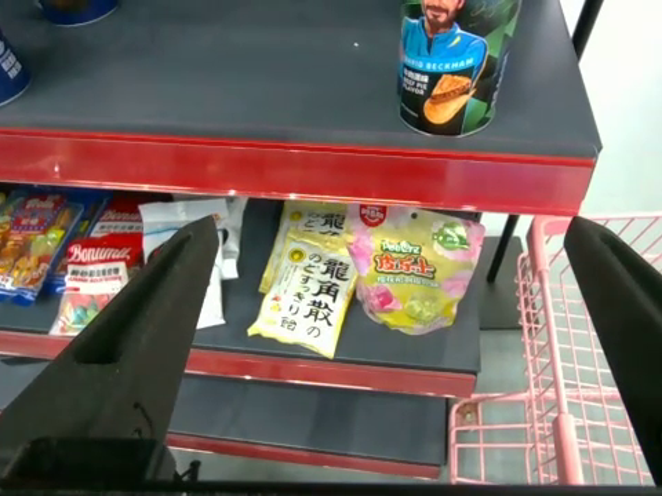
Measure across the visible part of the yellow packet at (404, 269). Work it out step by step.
Actual span ≈ 14.8 cm
Edges: (353, 259), (468, 282)
Span in the image = sqrt((468 - 353)^2 + (282 - 259)^2) = 117 px
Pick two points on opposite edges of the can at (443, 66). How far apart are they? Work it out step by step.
Actual span ≈ 5.7 cm
Edges: (400, 64), (504, 69)
Span in the image = sqrt((504 - 400)^2 + (69 - 64)^2) = 104 px
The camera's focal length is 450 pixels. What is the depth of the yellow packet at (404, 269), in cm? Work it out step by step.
Depth = focal length * actual span / span in the image = 450 * 14.8 / 117 = 56.9 cm
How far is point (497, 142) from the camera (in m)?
0.279
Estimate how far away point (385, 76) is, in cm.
32.7
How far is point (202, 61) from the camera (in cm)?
35.0
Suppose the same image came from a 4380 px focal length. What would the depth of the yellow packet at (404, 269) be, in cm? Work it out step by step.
Depth = focal length * actual span / span in the image = 4380 * 14.8 / 117 = 554.1 cm
